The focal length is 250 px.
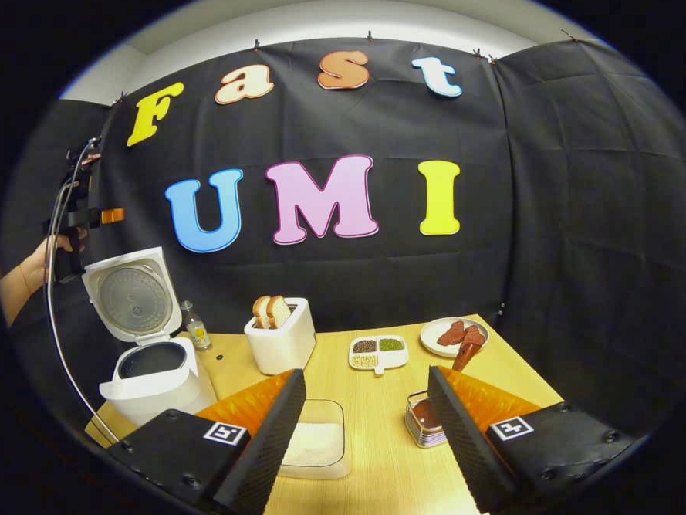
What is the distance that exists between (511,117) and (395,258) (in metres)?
0.904

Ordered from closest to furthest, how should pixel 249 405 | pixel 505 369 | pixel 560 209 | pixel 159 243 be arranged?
pixel 249 405
pixel 505 369
pixel 560 209
pixel 159 243

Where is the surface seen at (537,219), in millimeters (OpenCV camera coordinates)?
(746, -174, 736)

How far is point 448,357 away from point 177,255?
3.257ft

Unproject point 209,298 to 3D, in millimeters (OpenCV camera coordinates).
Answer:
(-521, 175, 855)

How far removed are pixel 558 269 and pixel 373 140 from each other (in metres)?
0.854

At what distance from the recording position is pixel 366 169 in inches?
30.96

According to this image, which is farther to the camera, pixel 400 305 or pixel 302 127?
pixel 400 305

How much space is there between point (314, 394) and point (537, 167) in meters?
1.147

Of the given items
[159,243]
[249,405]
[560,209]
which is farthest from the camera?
[159,243]

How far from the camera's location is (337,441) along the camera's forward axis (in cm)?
33.6

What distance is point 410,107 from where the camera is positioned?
73.8 cm

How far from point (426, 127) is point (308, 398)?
1023mm

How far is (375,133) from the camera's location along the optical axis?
758mm

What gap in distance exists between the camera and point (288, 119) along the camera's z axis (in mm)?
730

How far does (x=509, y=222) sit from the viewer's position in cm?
85.3

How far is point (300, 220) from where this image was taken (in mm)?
823

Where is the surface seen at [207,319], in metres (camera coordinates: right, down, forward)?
(-0.553, 0.275, 0.868)

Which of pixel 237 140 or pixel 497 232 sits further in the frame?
pixel 497 232

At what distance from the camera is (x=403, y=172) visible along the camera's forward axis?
0.793 metres

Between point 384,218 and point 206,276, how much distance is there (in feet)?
2.287

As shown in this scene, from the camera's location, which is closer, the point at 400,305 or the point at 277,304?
the point at 277,304

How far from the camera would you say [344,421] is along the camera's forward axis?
40.5cm
